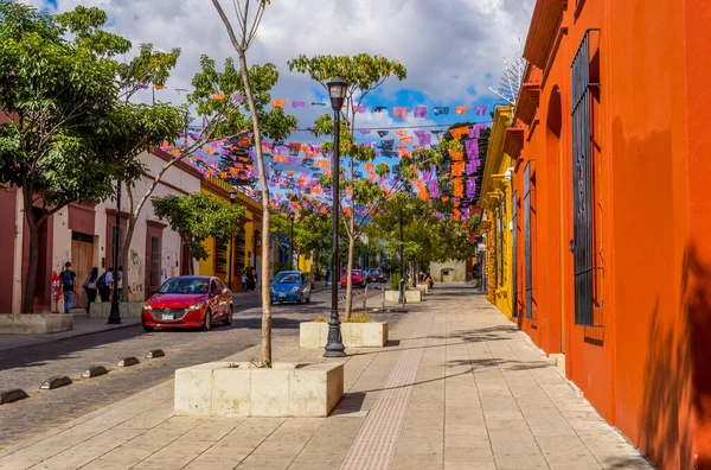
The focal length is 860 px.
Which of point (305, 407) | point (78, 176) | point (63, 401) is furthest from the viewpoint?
point (78, 176)

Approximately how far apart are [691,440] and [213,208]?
1270 inches

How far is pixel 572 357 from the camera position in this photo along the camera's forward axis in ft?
39.0

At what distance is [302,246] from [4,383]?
58.9m

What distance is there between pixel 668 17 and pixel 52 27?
19353mm

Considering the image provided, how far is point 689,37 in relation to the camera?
222 inches

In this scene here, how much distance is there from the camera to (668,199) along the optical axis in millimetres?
6172

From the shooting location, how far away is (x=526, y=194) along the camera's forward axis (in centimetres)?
1862

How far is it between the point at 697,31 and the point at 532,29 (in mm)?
9410

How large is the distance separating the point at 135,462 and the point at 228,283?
44.1m

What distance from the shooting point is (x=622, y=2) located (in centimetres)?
782

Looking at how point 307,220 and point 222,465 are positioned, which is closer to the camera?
point 222,465

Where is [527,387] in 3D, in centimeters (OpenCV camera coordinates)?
(235, 207, 1166)

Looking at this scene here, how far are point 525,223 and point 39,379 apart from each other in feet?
34.7

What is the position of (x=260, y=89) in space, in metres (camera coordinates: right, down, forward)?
(-3.09, -4.71, 27.78)

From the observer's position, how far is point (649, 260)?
6820mm

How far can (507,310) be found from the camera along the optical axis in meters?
28.9

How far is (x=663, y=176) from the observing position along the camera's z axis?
6.34 metres

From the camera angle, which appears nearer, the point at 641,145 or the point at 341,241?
the point at 641,145

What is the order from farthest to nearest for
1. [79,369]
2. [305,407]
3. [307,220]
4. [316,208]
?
[316,208] > [307,220] > [79,369] > [305,407]

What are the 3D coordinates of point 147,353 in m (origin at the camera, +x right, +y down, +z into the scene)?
(-4.10, 2.32, 16.89)

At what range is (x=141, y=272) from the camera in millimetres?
38906

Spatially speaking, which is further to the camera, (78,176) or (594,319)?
(78,176)
